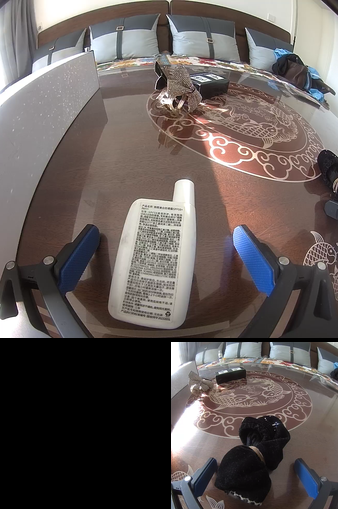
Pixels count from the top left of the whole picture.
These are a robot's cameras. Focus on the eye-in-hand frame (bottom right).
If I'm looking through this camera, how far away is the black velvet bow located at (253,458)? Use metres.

0.078 m

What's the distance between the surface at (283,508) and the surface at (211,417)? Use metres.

0.190 m

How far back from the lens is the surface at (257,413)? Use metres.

0.170 m

